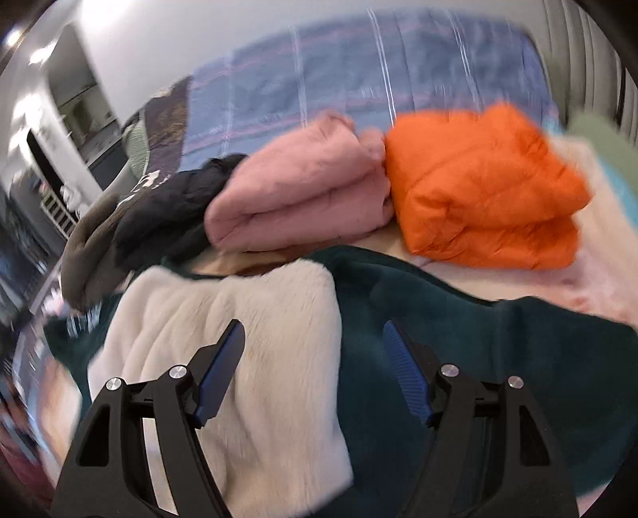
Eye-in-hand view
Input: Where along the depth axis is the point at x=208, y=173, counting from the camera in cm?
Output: approx. 33.5 cm
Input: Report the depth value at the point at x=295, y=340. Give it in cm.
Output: approx. 15.2 cm
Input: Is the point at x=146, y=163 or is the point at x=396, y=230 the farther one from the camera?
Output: the point at x=146, y=163
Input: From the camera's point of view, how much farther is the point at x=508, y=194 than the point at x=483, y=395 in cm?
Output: approx. 10.6 cm
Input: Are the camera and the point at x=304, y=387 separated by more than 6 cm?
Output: yes
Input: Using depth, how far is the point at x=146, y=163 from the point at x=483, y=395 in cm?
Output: approx. 154.2 cm
